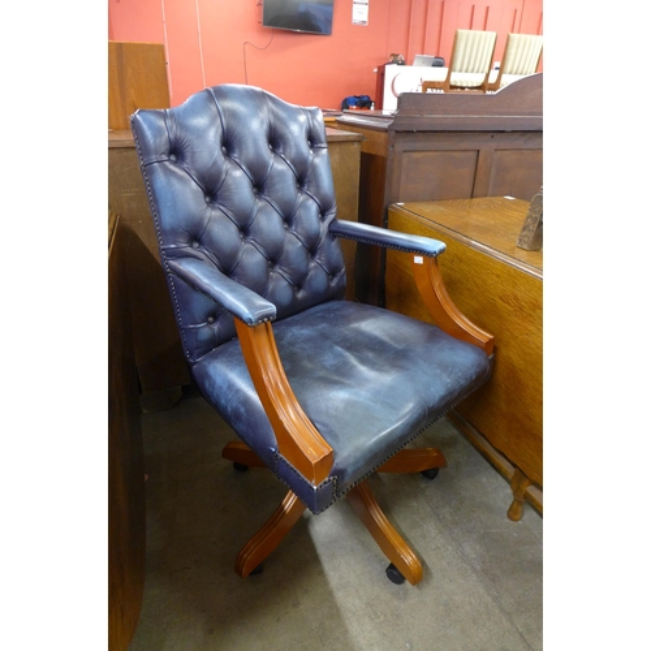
Query: Longest visible extent of the blue leather seat cushion? (in millimeters)
Result: 582 mm.
Query: For my lab report, what is the width of the button tufted backrest? (in millimeters)
Result: 543 mm.
Query: I'm about to grab the chair's right armrest @ (x=263, y=366). How wide is it? (in millimeters)
Result: 60 mm.
